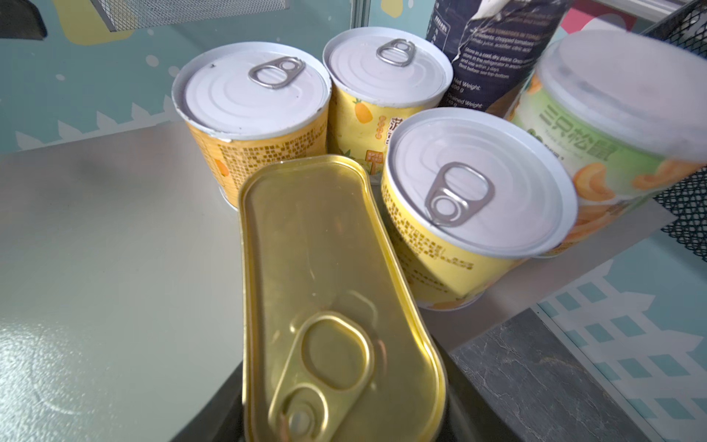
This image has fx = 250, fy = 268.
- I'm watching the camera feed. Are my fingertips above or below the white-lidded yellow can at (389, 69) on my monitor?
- Below
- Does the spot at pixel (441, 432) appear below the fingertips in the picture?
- Yes
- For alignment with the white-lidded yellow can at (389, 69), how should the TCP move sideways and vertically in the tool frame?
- Right by 2.6 cm and up by 9.1 cm
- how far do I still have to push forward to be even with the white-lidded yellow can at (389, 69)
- Approximately 9.9 cm
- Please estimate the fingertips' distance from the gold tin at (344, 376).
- Approximately 2.6 cm
